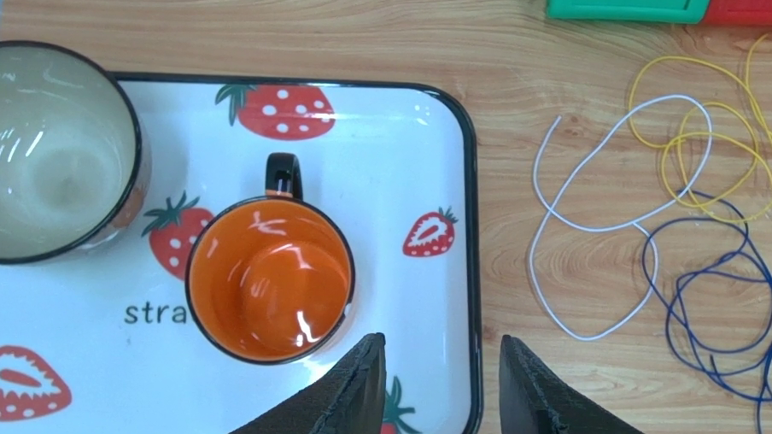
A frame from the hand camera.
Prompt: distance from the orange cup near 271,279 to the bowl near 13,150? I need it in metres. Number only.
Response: 0.173

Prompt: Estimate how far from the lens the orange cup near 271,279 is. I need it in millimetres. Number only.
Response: 368

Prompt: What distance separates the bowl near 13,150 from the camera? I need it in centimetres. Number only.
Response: 33.7

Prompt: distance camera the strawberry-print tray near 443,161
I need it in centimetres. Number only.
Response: 39.8

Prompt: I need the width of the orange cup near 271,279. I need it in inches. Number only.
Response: 3.4

